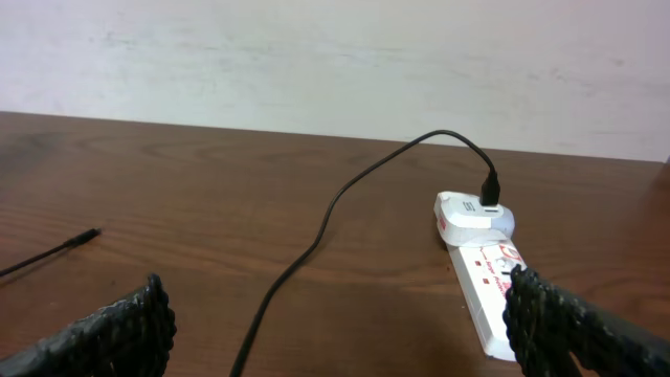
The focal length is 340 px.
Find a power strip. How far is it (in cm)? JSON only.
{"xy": [475, 226], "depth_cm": 32.4}
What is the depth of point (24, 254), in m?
0.335
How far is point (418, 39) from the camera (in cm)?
53.1
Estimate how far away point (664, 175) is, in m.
0.545
